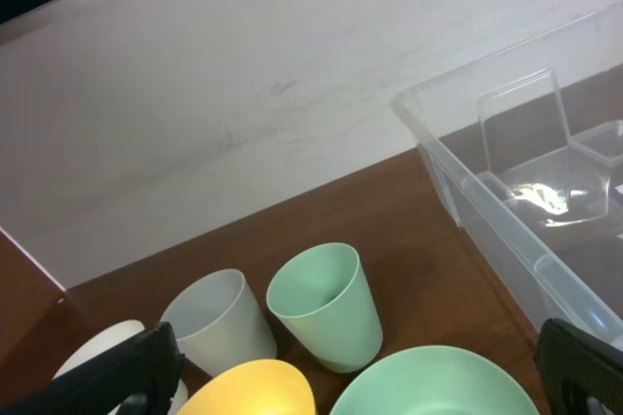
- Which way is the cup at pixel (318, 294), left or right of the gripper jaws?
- Left
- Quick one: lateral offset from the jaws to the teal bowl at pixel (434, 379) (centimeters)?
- Right: 4.7 cm
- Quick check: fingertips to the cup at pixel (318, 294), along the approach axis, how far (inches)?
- Approx. 7.5 in
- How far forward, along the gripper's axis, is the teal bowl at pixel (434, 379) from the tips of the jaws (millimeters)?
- Approx. 98 mm
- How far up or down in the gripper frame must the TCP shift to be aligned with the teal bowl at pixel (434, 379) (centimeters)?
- Down: 13.4 cm
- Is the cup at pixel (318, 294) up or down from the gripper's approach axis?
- Down
